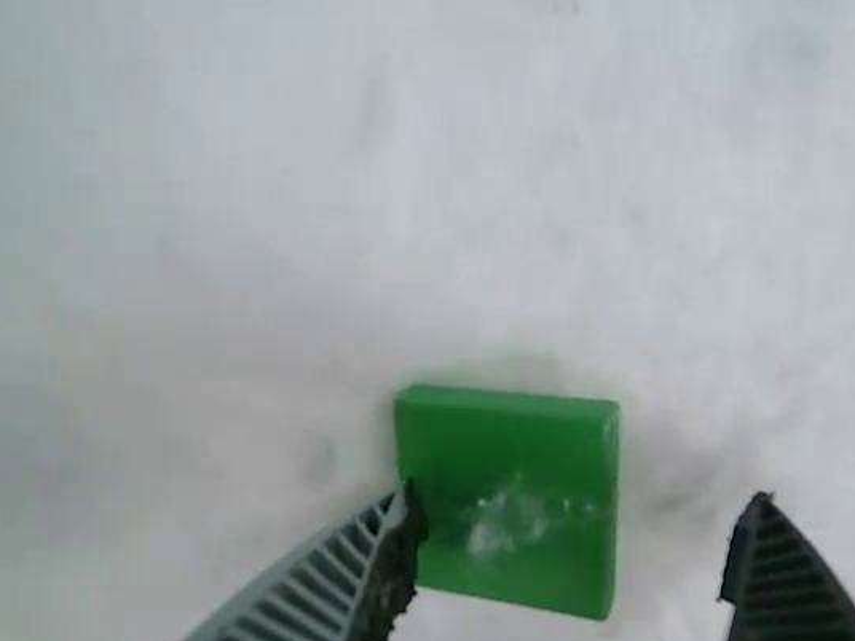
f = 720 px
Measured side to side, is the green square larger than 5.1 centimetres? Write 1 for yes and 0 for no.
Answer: 0
